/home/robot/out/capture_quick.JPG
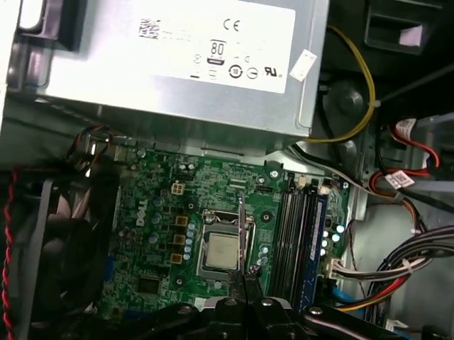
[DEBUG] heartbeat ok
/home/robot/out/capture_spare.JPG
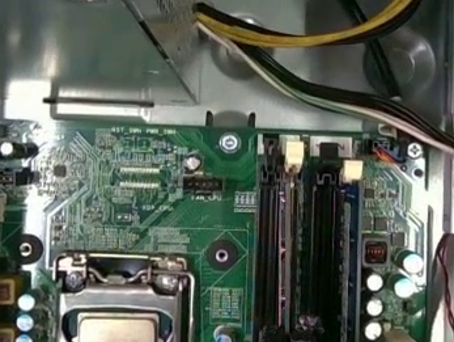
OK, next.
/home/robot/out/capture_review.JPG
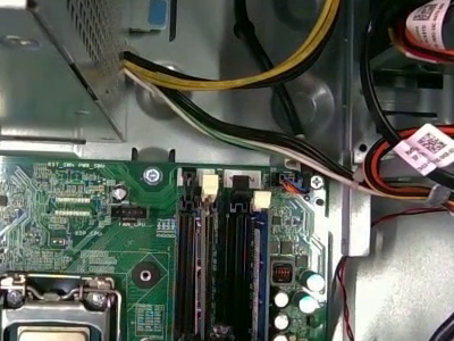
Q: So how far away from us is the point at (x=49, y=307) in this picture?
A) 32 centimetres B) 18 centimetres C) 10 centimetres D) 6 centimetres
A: B
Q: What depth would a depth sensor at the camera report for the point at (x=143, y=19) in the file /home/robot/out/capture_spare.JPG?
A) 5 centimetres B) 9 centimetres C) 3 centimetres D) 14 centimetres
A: B
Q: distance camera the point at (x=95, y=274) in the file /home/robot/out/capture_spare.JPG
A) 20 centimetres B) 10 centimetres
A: A
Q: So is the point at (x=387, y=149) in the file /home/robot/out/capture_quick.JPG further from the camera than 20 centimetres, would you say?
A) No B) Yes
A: B
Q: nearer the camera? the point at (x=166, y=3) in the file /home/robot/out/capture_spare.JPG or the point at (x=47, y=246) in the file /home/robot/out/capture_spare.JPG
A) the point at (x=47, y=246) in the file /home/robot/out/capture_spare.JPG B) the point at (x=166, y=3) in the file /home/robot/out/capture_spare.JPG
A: B
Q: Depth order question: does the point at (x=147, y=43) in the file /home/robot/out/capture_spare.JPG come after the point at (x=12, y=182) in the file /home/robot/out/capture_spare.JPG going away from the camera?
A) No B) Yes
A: A
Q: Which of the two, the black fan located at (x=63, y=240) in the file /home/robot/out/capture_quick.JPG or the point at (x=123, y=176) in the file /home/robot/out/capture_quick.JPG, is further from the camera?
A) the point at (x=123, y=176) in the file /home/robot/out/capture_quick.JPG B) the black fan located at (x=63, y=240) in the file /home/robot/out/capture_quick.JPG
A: A
